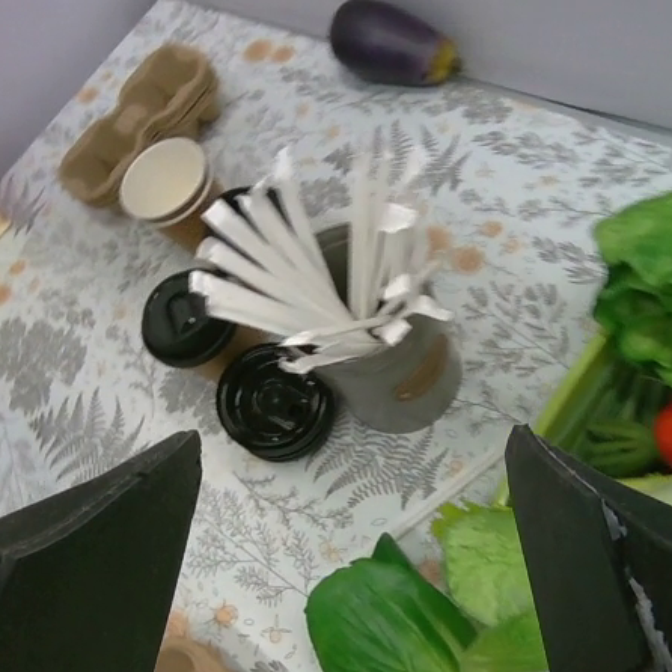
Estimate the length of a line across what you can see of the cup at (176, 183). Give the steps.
Actual size: about 8.8 cm
Edges: (152, 226), (199, 145)
Apparent size = sqrt((199 - 152)^2 + (226 - 145)^2) = 94 px
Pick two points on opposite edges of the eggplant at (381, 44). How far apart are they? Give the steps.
Actual size: about 13.9 cm
Edges: (332, 23), (453, 74)
Apparent size = sqrt((453 - 332)^2 + (74 - 23)^2) = 131 px
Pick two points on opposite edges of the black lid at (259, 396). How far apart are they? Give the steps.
Actual size: about 9.8 cm
Edges: (226, 369), (320, 445)
Apparent size = sqrt((320 - 226)^2 + (445 - 369)^2) = 121 px
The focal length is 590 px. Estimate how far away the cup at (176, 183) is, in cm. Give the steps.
Distance = focal length * actual size / apparent size = 590 * 8.8 / 94 = 55.2 cm
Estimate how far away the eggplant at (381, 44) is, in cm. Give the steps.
Distance = focal length * actual size / apparent size = 590 * 13.9 / 131 = 62.6 cm
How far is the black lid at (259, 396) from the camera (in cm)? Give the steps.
Distance = focal length * actual size / apparent size = 590 * 9.8 / 121 = 47.8 cm
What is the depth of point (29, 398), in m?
0.634
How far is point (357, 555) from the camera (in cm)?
46.9
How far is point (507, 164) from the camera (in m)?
0.565
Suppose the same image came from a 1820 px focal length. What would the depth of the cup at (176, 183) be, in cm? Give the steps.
Distance = focal length * actual size / apparent size = 1820 * 8.8 / 94 = 170.4 cm
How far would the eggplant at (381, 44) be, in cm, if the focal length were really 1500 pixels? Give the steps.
Distance = focal length * actual size / apparent size = 1500 * 13.9 / 131 = 159.2 cm
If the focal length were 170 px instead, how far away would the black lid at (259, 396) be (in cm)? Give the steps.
Distance = focal length * actual size / apparent size = 170 * 9.8 / 121 = 13.8 cm
